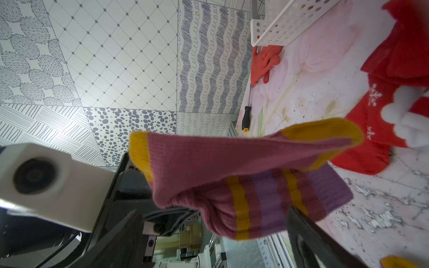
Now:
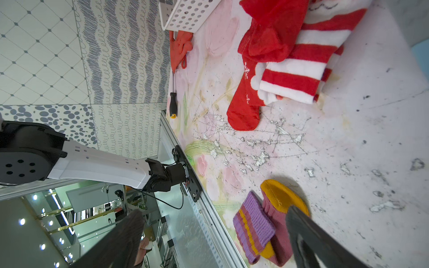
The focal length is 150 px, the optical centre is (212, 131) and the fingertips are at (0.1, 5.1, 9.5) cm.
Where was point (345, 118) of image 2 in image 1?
out of view
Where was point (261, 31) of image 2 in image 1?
[422, 43]
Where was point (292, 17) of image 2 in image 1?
out of view
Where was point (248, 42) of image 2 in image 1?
[387, 57]
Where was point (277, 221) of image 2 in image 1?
out of view
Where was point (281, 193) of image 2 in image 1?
out of view
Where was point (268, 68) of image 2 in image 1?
[427, 96]
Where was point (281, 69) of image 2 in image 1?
out of view
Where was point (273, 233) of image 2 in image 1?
out of view
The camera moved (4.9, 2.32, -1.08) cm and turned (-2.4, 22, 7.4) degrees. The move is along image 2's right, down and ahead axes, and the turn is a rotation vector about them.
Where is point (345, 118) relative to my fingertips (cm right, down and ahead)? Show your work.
Same point in image 1: out of view, so can't triangulate
Estimated depth: about 16.6 cm
Right of the camera: about 14.8 cm
Down from the camera: about -1.3 cm
From the fingertips = (right, down, depth) - fingertips = (14.8, -1.3, 16.6) - (0.1, 5.1, 9.5) = (14.7, -6.4, 7.1) cm
Would the fingertips close on that exact spot? no
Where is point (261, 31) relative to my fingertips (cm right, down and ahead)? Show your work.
Same point in image 1: (422, 43)
Lens distortion: small
Corrected for the turn = (422, 43) rotated by (2.4, -22, -7.4) degrees = (302, 47)
Disparity in x = 302 - 261 = 41 px
Pixels from centre = 302 - 212 = 90 px
Depth = (focal length * move right - pixels from centre * move ahead) / disparity = (150 * 4.9 - 90 * (-1.08)) / 41 = (735 - (-97.2)) / 41 = 832.2 / 41 = 20.3 cm
Right of the camera: about 6.7 cm
Down from the camera: about -12.5 cm
From the fingertips = (right, down, depth) - fingertips = (6.7, -12.5, 20.3) - (0.1, 5.1, 9.5) = (6.6, -17.6, 10.8) cm
Would the fingertips close on that exact spot? no
